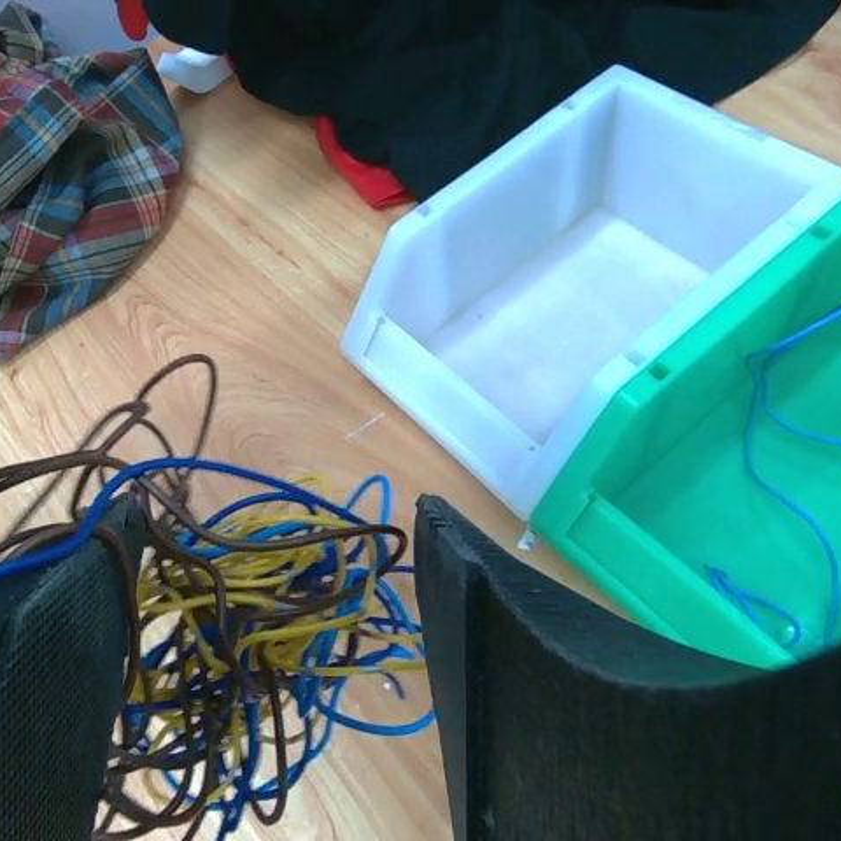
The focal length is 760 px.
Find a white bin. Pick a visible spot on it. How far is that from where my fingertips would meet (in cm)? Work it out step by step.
Where the fingertips would meet: at (280, 515), depth ≈ 14.9 cm
White bin: at (577, 249), depth ≈ 39.7 cm
Ahead = object depth - fingertip depth = 39.7 - 14.9 = 24.8 cm
Right of the fingertips ≈ 14.7 cm
Down from the fingertips ≈ -10.8 cm
Distance = √(ahead² + right² + down²) = √(24.8² + 14.7² + (-10.8)²) = 30.8 cm
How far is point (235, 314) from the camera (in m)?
0.42
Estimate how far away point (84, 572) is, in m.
0.11
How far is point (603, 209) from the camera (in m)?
0.41
